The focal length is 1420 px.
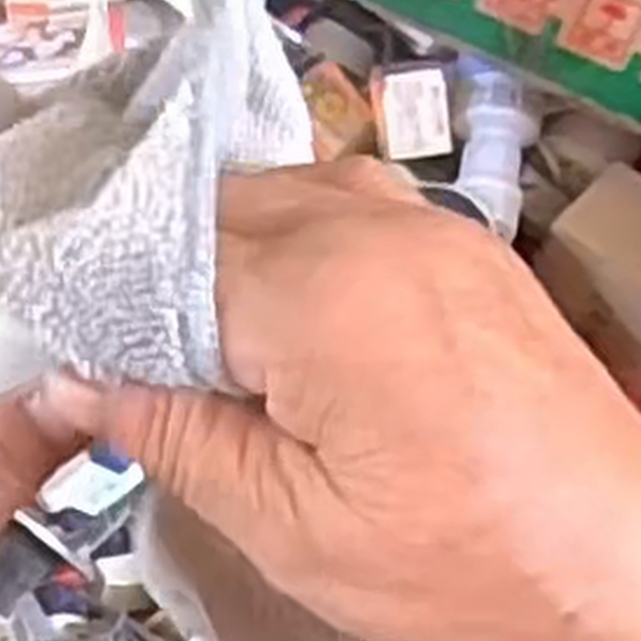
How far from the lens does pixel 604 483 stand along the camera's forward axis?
22.7cm

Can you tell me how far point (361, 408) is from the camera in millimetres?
221

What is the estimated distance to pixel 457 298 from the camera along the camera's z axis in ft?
0.752

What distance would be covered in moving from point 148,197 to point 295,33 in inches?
29.60

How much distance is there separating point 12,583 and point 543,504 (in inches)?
23.25

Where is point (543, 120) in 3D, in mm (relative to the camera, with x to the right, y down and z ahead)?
(146, -130, 960)

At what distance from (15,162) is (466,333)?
0.085 meters

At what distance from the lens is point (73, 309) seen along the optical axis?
0.767 feet

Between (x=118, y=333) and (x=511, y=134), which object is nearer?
(x=118, y=333)

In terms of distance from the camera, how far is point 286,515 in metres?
0.232

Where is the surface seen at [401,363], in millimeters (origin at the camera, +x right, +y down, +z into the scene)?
(12, 7, 221)

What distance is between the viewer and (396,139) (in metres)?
0.923

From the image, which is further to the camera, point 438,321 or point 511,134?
point 511,134

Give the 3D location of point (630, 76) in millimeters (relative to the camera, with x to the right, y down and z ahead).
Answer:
(181, -142, 860)

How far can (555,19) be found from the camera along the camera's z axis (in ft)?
2.799

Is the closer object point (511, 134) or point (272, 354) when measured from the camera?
point (272, 354)

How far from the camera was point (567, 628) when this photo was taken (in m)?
0.224

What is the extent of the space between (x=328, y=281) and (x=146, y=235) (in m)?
0.030

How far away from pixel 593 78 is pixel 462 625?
2.274 feet

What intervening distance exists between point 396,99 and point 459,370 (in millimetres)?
714

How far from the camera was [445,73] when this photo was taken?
970 millimetres
